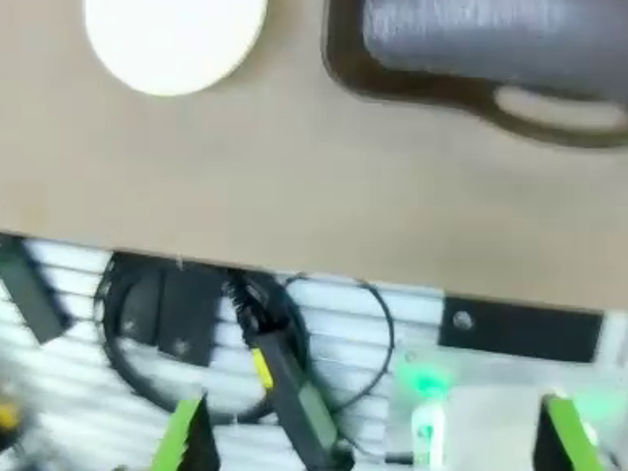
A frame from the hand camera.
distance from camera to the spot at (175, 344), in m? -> approx. 0.595m
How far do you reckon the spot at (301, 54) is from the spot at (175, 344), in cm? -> approx. 36.1cm
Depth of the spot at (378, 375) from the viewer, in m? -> approx. 0.566m
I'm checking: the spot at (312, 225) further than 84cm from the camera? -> no
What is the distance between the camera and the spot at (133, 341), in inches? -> approx. 23.9in
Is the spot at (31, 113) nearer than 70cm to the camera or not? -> yes
